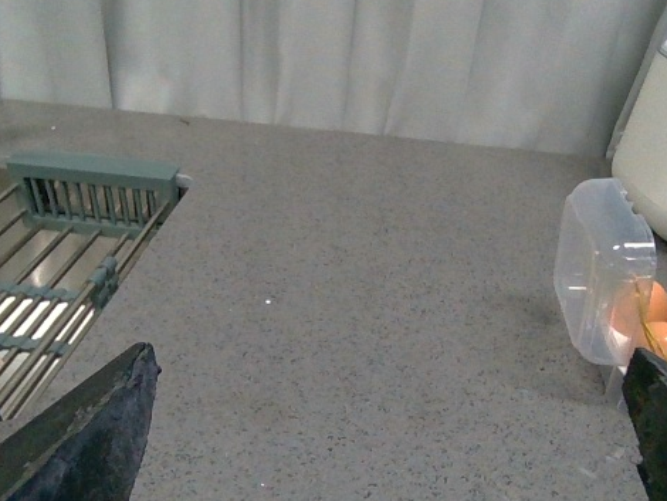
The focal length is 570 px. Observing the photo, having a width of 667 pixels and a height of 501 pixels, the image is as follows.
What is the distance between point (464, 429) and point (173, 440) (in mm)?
176

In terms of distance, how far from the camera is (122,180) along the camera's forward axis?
24.34 inches

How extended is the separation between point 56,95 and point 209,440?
0.636 meters

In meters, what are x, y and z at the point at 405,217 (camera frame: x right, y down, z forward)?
(0.072, -0.033, 0.575)

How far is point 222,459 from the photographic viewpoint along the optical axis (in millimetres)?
319

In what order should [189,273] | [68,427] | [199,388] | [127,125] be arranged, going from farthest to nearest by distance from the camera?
[127,125], [189,273], [199,388], [68,427]

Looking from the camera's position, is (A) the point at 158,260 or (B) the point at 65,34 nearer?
(A) the point at 158,260

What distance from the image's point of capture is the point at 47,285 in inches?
21.04

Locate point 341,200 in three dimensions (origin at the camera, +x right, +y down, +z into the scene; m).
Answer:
(0.008, -0.052, 0.597)

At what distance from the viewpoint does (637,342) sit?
1.126ft

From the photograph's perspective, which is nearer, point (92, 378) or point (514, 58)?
point (92, 378)

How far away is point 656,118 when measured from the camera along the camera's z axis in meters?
0.544

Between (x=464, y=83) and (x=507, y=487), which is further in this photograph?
(x=464, y=83)

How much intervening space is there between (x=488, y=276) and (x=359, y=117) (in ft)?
1.099

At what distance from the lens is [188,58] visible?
28.88 inches

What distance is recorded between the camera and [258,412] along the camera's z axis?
35.0 centimetres

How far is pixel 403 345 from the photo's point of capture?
0.410 meters

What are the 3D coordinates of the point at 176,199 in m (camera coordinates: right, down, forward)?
(-0.175, -0.057, 0.632)

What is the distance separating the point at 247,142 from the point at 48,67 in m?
0.300

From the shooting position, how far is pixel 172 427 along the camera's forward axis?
33.7 centimetres

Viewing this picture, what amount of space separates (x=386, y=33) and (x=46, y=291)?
47.7 centimetres

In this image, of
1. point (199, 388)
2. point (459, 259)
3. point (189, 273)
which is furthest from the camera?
point (459, 259)

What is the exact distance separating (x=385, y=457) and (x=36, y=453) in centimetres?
28.2
